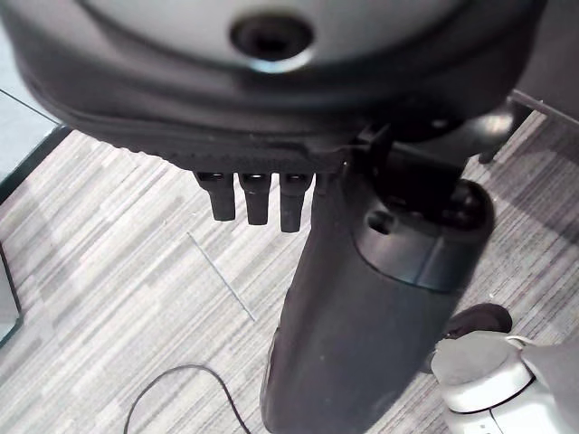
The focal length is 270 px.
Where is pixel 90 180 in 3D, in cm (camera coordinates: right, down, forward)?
(-73.0, -16.8, 100.5)

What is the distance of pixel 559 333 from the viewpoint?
55.2 centimetres

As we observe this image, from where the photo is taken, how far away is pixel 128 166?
3.196 ft

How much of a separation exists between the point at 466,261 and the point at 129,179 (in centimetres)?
108.3

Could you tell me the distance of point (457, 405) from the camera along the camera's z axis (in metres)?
0.28

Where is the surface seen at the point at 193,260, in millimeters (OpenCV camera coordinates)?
(-279, 99, 789)

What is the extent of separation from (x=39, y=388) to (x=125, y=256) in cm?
44.8

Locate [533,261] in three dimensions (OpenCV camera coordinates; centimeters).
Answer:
(53.5, 7.8, 60.2)

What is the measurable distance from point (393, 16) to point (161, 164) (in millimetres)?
1018

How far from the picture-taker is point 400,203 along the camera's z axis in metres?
0.07

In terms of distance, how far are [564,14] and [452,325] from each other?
522 mm

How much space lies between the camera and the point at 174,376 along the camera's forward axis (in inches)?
27.69

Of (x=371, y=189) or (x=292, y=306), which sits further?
(x=292, y=306)

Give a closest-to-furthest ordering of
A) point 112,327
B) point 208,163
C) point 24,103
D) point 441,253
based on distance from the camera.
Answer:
point 441,253 < point 208,163 < point 112,327 < point 24,103

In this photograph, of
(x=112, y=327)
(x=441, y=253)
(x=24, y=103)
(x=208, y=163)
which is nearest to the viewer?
(x=441, y=253)

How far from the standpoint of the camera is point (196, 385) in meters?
0.68

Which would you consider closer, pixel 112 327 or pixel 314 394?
pixel 314 394

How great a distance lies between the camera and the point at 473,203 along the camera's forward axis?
0.07 m

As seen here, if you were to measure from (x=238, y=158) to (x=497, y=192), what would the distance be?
760 millimetres

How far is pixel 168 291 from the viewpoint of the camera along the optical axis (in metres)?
0.78

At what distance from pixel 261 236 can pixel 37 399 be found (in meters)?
0.81

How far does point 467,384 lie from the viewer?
28.3 centimetres

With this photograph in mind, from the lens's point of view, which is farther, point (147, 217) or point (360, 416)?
point (147, 217)
